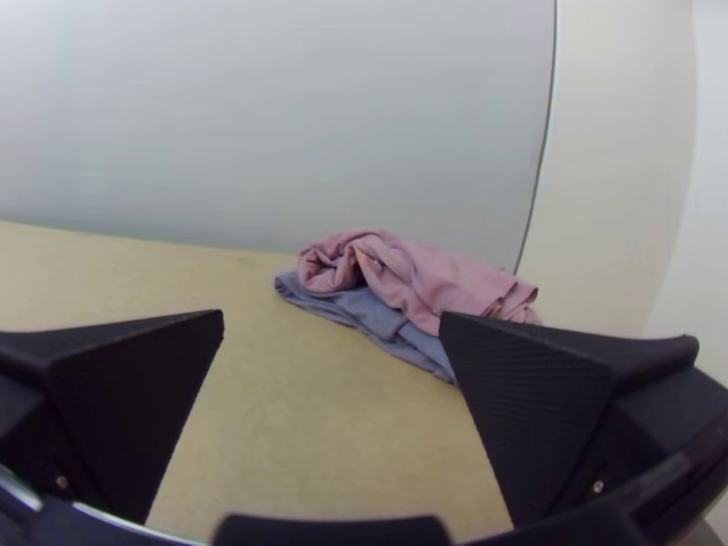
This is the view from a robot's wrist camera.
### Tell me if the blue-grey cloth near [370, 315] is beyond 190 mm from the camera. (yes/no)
Yes

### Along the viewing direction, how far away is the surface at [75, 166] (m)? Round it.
0.45 m

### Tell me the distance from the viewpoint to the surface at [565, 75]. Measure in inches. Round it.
23 in

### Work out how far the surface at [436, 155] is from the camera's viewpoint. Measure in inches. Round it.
24 in

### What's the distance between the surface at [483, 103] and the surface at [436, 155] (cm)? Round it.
15 cm

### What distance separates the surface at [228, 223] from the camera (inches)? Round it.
22 in

